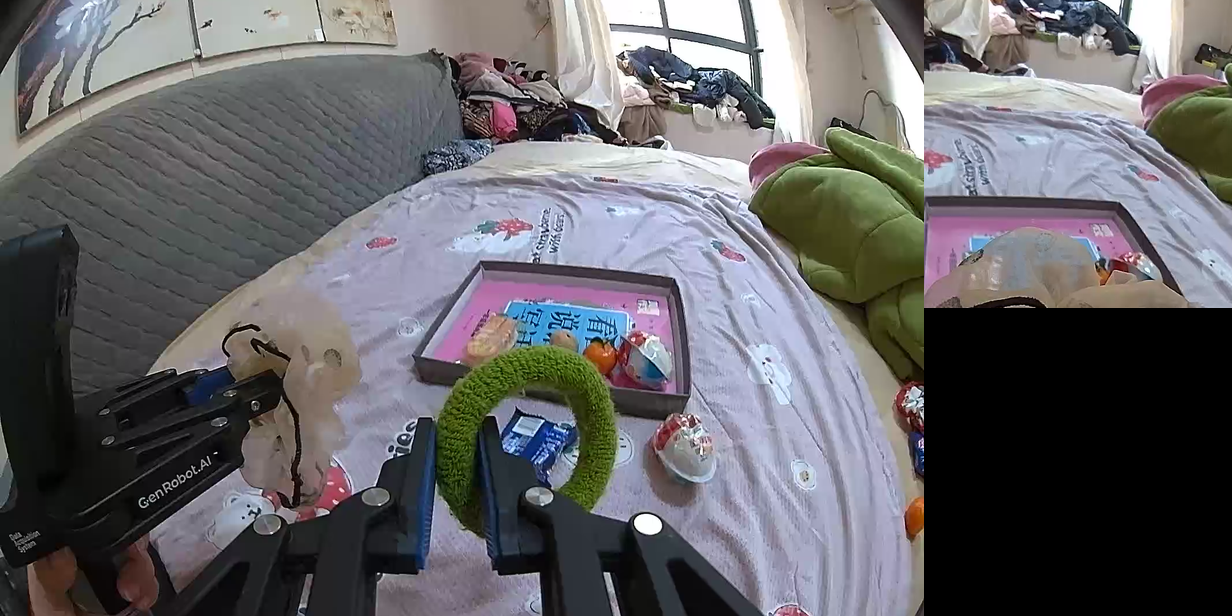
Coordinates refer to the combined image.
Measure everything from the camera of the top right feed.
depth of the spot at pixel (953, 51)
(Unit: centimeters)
221.9
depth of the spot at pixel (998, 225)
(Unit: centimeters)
49.3
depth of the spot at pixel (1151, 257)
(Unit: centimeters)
46.8
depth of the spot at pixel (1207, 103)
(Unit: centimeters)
91.2
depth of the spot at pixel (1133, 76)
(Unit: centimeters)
323.2
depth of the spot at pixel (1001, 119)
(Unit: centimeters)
95.1
